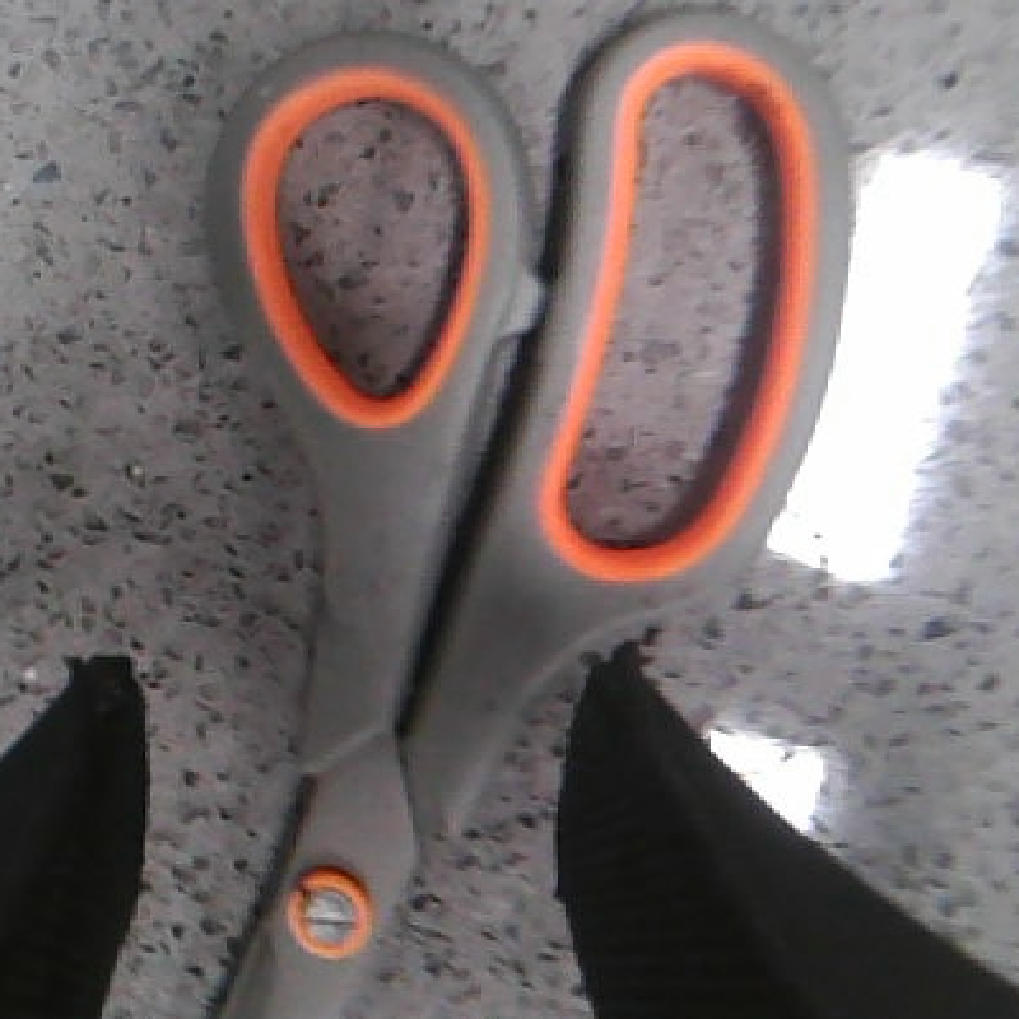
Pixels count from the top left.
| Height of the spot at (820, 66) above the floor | 0.0 cm. |
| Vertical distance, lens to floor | 16.4 cm. |
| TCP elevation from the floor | 5.1 cm. |
